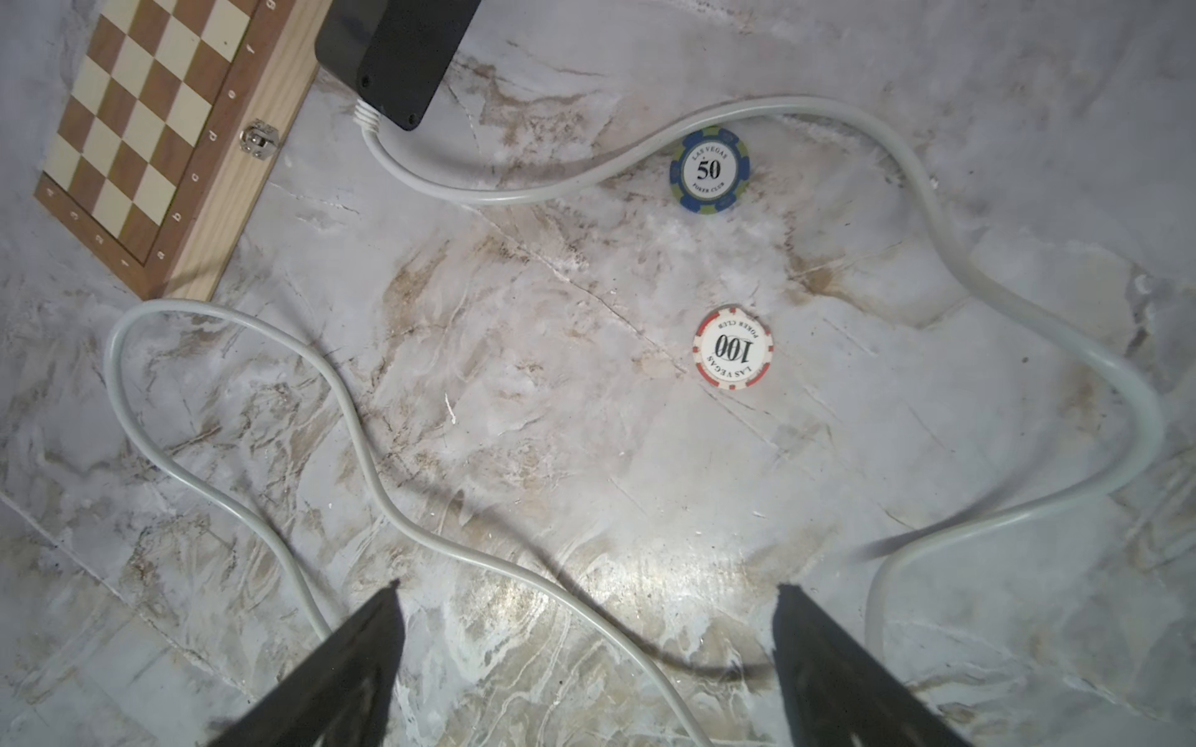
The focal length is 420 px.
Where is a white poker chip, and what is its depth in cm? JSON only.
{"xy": [732, 347], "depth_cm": 21.8}
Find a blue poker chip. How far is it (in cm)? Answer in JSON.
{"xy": [709, 171], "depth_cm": 21.5}
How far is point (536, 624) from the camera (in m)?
0.26
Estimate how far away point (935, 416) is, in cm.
20.4
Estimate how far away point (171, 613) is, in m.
0.32
